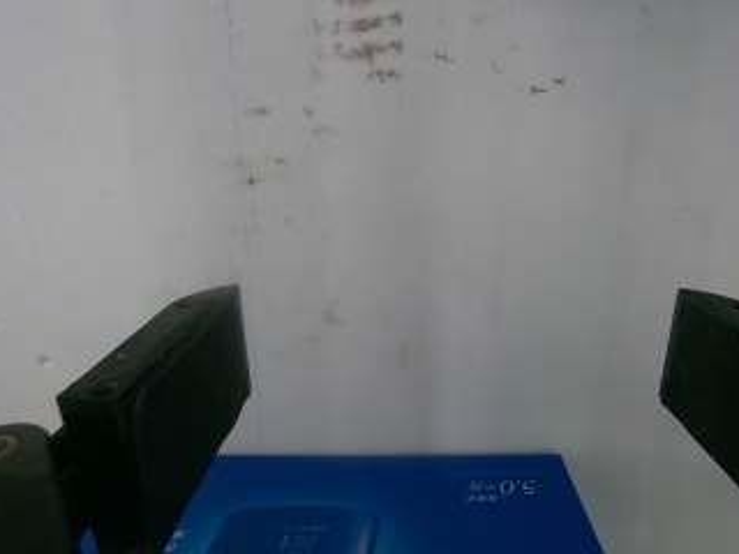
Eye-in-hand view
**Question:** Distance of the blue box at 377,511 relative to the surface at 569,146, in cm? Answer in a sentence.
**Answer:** I get 18.6 cm.

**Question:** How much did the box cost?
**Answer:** I can't tell its cost from the photo.

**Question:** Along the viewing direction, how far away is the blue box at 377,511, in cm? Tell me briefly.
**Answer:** 22.4 cm from the camera.

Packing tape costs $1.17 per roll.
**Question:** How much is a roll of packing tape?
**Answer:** $1.17 per roll

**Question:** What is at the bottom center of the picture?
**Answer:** a blue box with printing

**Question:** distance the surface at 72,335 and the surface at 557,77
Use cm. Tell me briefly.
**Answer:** roughly 26.9 cm

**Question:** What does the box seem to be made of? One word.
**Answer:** Cardboard

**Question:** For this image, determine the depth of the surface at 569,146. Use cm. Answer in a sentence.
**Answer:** The surface at 569,146 sits about 22.2 cm away.

